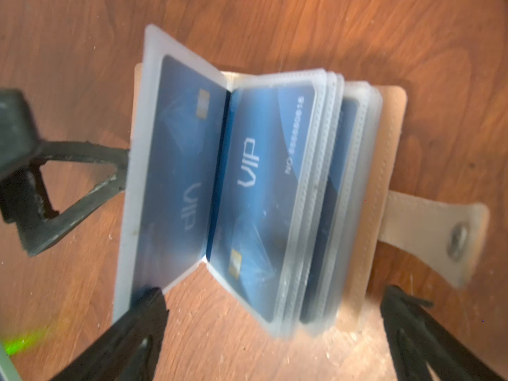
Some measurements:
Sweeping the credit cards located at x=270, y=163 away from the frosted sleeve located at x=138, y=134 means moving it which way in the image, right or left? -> Right.
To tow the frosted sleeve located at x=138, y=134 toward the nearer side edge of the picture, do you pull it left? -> Yes.
